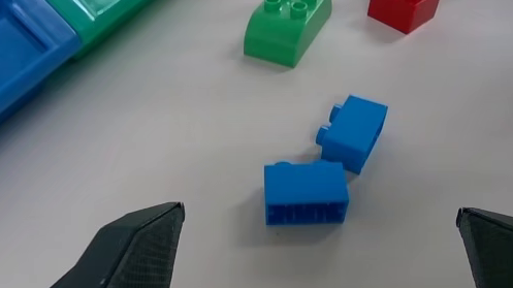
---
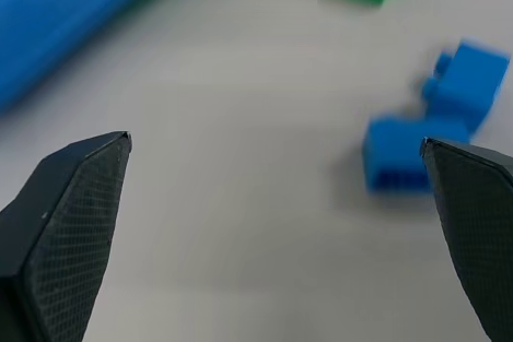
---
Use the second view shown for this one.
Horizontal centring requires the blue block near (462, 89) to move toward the left.
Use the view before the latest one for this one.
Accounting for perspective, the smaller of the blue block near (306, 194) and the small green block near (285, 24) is the blue block.
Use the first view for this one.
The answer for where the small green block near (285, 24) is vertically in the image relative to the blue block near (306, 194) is up.
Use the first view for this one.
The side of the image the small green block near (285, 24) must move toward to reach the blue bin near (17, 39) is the left.
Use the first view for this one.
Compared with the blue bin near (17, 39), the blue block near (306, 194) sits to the right in the photo.
